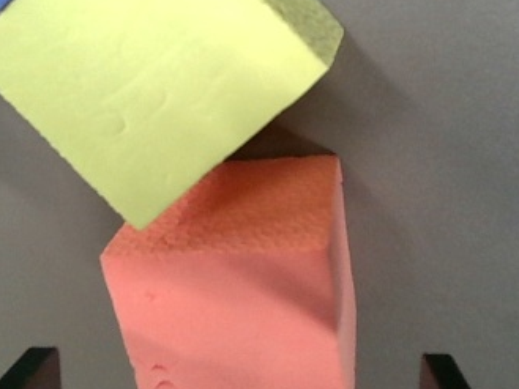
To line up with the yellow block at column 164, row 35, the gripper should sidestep left.
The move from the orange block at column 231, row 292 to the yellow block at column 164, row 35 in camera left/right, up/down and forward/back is 0.5 in to the left, 2.4 in up and 0.8 in back.
